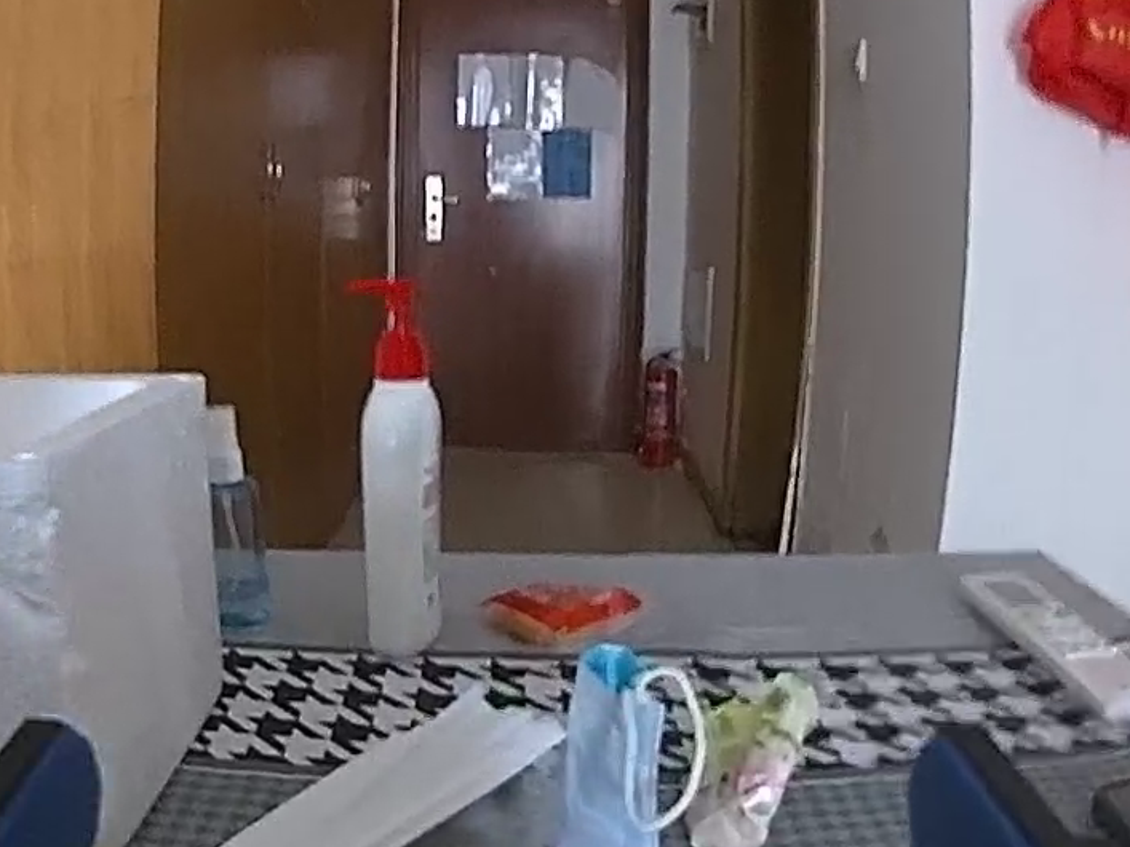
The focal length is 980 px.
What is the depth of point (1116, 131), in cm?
125.8
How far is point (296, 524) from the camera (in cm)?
250.4
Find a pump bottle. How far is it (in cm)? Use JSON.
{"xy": [401, 496], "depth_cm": 50.0}
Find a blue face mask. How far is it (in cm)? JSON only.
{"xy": [609, 767], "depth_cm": 32.4}
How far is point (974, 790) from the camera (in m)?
0.089
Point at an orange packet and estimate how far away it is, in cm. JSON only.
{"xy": [561, 611], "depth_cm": 53.2}
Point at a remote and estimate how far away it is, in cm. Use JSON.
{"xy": [1070, 640], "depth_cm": 47.6}
